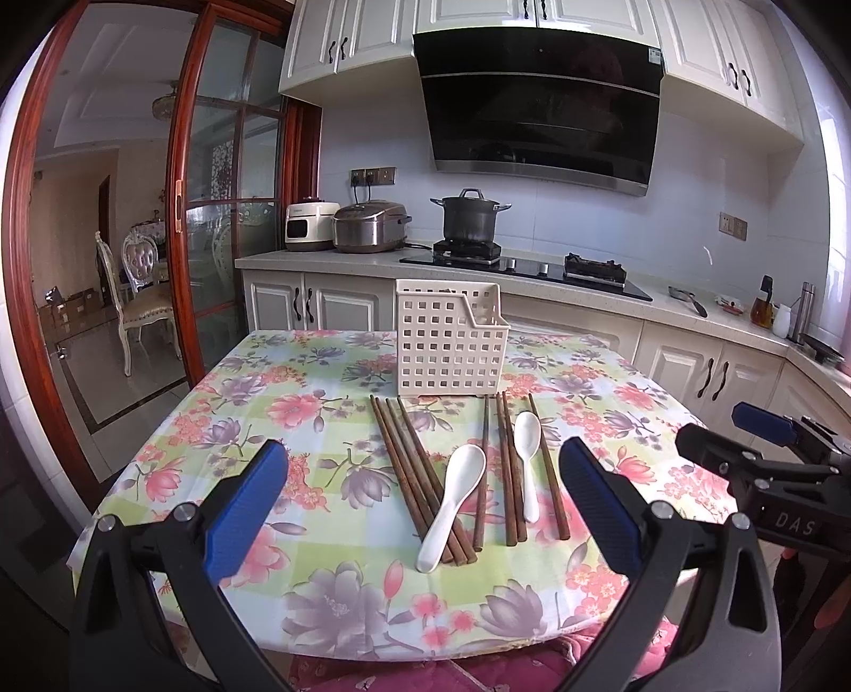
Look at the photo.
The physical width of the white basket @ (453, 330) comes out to 14.3 cm.
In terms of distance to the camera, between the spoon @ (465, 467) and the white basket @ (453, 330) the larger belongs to the white basket.
